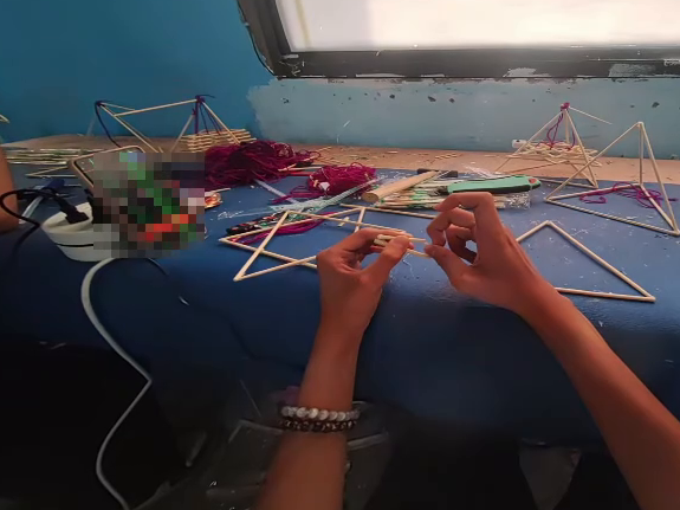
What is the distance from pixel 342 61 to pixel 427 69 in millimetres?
209

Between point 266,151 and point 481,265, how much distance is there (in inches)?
24.58

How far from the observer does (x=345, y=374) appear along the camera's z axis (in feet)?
1.185

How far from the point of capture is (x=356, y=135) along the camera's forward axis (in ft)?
3.139

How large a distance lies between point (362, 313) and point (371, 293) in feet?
0.082

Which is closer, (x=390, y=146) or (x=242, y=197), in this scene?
(x=242, y=197)

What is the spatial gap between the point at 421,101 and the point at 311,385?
77.5 centimetres

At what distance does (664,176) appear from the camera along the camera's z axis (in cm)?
53.4

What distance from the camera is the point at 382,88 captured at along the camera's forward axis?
0.825 meters

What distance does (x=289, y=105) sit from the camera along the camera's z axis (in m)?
0.986

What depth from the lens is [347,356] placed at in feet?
1.188

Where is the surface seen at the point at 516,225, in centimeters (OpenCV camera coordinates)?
(22.9, -4.5, 45.8)

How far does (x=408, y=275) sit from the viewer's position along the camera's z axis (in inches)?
16.01

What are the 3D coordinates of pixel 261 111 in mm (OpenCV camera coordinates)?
(-207, -505, 1028)

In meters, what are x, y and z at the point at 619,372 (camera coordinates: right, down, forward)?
(0.206, 0.121, 0.260)

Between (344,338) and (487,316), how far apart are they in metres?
0.150

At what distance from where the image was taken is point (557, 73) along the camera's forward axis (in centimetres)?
61.8

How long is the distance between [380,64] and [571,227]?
0.672 metres

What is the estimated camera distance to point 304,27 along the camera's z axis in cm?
79.8
